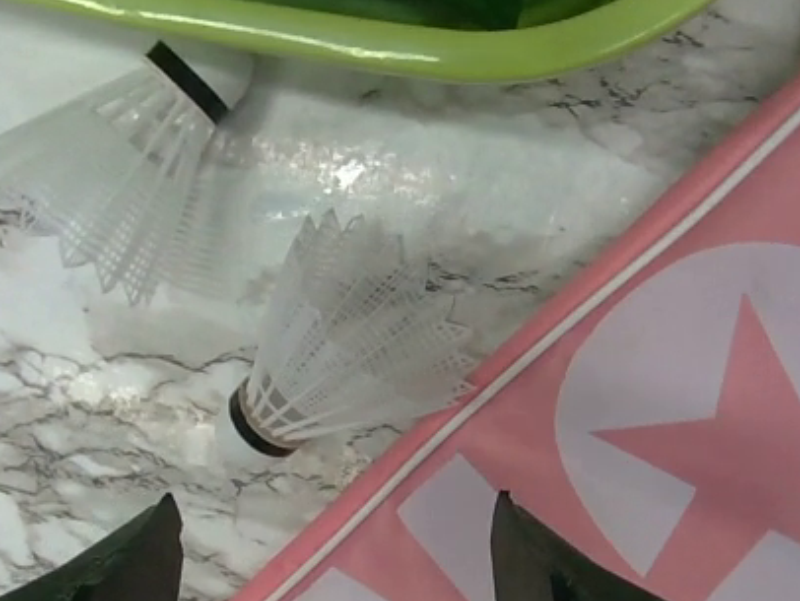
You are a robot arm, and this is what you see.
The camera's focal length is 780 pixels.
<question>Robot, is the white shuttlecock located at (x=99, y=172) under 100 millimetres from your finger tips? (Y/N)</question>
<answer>N</answer>
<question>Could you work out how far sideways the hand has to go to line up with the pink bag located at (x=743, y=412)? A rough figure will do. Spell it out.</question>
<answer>Right by ninety-nine millimetres</answer>
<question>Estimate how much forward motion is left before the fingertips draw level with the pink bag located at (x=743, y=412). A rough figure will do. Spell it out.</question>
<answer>Forty millimetres</answer>
